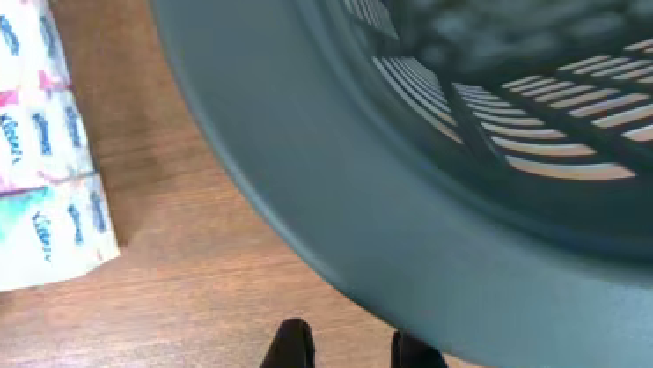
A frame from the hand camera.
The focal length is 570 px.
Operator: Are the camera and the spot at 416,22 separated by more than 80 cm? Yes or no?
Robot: no
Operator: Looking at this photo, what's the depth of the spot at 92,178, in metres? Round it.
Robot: approximately 0.36 m
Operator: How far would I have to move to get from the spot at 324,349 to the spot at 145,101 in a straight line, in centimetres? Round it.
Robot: approximately 19 cm
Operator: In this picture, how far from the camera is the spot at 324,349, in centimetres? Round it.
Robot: approximately 38 cm
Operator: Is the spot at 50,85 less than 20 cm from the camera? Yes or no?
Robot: no
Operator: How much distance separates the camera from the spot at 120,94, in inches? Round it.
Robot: approximately 14 in
